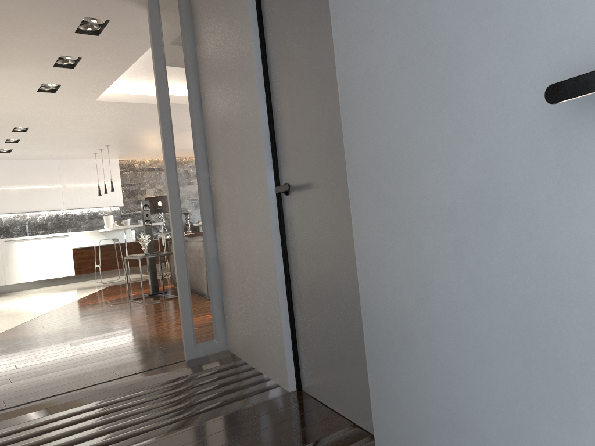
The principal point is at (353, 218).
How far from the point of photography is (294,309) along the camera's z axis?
244cm

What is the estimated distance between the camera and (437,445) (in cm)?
114

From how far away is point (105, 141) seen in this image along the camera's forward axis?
8908 mm

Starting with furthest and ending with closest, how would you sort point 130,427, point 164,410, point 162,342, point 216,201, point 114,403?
1. point 162,342
2. point 216,201
3. point 114,403
4. point 164,410
5. point 130,427

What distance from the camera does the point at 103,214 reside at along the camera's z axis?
1109 cm

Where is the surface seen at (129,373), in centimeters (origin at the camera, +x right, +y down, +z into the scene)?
(-134, 94, 307)

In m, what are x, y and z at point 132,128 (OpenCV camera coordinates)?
(-3.49, -1.41, 8.08)

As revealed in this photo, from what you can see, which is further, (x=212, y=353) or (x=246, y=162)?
(x=212, y=353)

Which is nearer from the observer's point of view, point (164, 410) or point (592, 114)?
point (592, 114)

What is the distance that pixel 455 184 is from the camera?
3.29 ft

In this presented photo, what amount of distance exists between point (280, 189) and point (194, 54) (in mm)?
1625

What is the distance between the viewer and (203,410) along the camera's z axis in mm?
2316

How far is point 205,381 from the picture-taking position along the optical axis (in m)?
2.75

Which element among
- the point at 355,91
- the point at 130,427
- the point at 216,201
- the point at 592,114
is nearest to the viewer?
the point at 592,114

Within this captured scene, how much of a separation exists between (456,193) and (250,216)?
1861 millimetres

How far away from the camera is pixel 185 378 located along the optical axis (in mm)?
2853

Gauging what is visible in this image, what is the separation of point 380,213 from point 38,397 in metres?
2.55

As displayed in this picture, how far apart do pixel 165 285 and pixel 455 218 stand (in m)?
7.63

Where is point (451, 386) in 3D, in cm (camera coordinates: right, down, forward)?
(20, 35, 108)

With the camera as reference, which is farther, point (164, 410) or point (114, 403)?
point (114, 403)

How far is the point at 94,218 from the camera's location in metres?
11.0

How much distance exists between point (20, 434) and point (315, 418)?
1.33 meters

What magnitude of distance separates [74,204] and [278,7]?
9819mm
